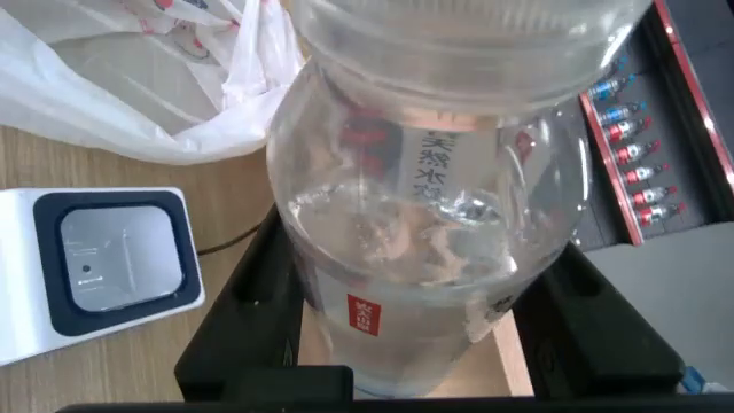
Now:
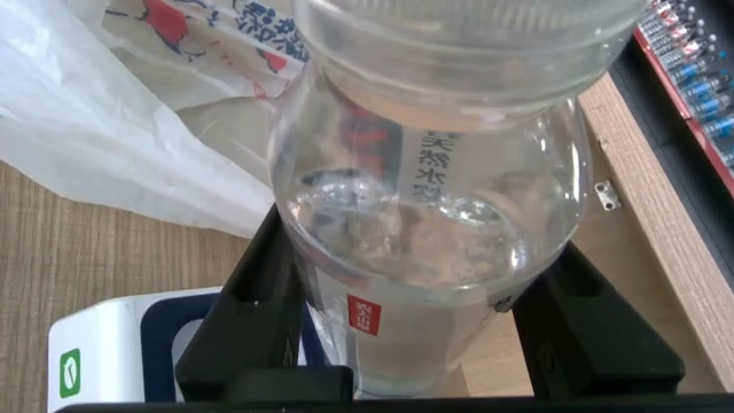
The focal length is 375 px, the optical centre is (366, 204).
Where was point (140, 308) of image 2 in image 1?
[32, 196]
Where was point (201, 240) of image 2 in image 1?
[89, 157]
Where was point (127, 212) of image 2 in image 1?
[15, 130]
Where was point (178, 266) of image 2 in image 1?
[67, 177]
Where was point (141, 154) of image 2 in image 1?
[22, 80]
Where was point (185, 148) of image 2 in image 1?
[62, 78]
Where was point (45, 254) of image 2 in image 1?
out of view
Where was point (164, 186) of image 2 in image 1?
[47, 108]
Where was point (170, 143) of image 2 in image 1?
[48, 74]
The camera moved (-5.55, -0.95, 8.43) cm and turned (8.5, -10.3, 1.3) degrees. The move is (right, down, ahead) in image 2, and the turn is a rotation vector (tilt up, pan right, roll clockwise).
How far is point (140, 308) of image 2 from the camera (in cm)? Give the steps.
In image 1: (32, 196)
Lens distortion: small
Corrected for the turn = (32, 196) rotated by (-8.5, 10.3, -1.3) degrees = (136, 256)
Shift in y = 256 - 308 = -52 px
Pixels from centre = 256 - 204 = 52 px
Depth = (focal length * move down - pixels from centre * move ahead) / shift = (375 * (-0.95) - 52 * 8.43) / (-52) = (-356.25 - 438.36) / (-52) = -794.61 / (-52) = 15.3 cm
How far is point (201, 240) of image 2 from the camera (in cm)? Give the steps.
In image 1: (89, 157)
Lens distortion: small
Corrected for the turn = (89, 157) rotated by (-8.5, 10.3, -1.3) degrees = (183, 220)
Shift in y = 220 - 240 = -20 px
Pixels from centre = 220 - 204 = 16 px
Depth = (focal length * move down - pixels from centre * move ahead) / shift = (375 * (-0.95) - 16 * 8.43) / (-20) = (-356.25 - 134.88) / (-20) = -491.13 / (-20) = 24.6 cm
